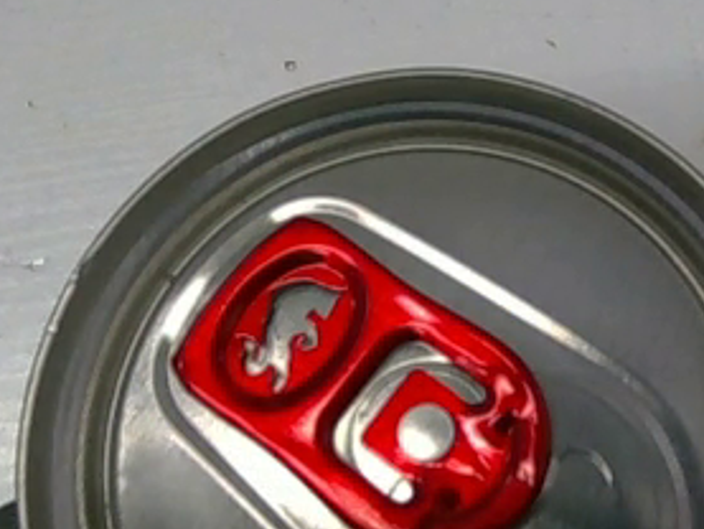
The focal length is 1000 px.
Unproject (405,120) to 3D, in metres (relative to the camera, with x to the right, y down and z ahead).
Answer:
(0.005, -0.012, 0.086)

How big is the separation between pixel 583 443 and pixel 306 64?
0.611 feet

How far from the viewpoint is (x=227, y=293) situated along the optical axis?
0.080 meters

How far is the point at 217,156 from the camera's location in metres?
0.085

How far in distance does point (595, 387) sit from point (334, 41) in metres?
0.186

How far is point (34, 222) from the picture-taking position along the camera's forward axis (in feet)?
0.790

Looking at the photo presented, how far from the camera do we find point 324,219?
3.27 inches

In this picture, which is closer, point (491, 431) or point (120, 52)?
point (491, 431)

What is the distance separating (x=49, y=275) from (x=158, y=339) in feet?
0.539

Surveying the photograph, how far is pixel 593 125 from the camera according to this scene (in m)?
0.083

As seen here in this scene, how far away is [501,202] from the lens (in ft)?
0.270

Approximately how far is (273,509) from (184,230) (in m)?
0.024

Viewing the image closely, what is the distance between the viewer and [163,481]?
0.258 feet

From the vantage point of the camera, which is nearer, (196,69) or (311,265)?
(311,265)

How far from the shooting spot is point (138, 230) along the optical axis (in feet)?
0.274

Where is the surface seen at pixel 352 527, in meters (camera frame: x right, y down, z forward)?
(0.000, 0.019, 0.074)

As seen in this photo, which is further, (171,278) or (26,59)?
(26,59)

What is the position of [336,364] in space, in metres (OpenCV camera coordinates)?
(-0.001, 0.008, 0.077)

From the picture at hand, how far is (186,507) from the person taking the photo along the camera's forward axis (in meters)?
0.078
